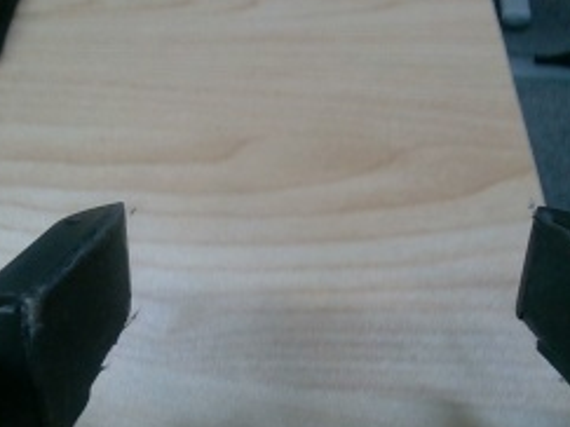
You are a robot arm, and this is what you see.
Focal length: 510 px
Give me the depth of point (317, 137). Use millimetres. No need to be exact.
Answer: 177 millimetres.
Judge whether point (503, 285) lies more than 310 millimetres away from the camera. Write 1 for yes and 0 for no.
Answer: 0
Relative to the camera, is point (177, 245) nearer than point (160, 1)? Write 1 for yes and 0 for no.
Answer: 1
